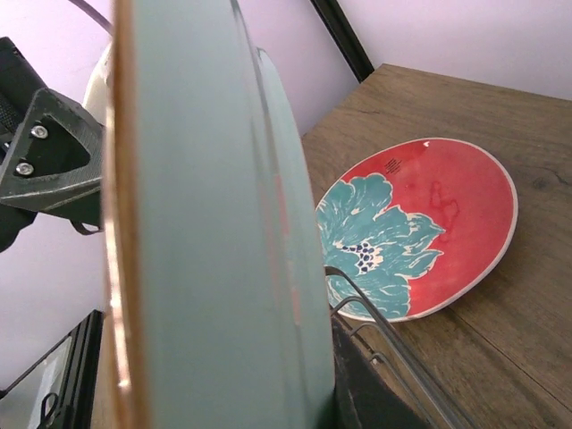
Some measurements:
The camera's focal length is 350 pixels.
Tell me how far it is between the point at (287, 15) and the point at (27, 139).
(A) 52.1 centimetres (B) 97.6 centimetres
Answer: A
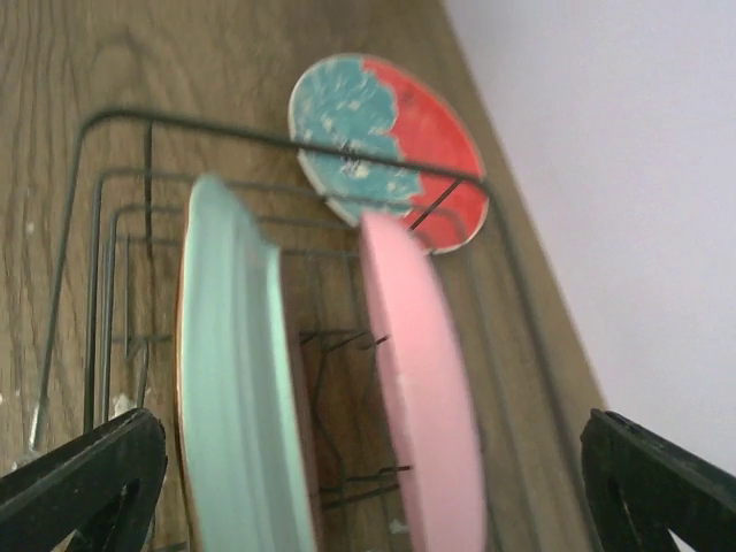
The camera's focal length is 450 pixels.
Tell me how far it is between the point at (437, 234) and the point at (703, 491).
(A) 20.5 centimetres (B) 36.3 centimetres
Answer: B
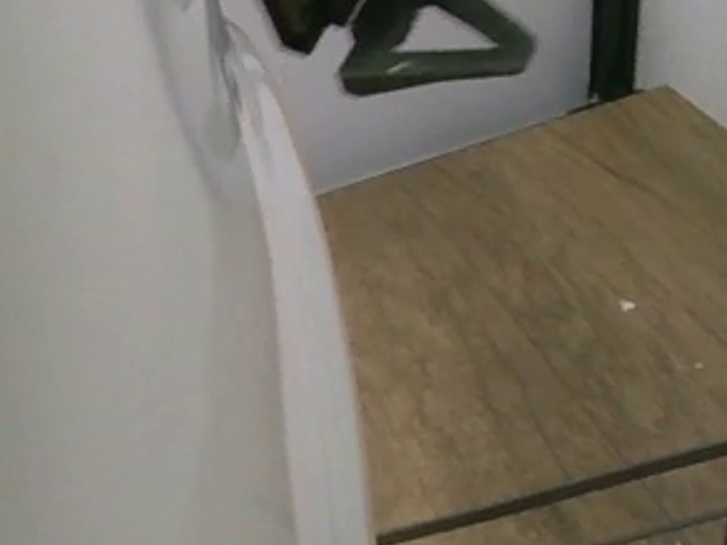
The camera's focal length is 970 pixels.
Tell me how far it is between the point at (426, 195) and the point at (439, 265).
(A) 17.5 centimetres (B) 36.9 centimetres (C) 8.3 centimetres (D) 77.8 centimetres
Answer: C
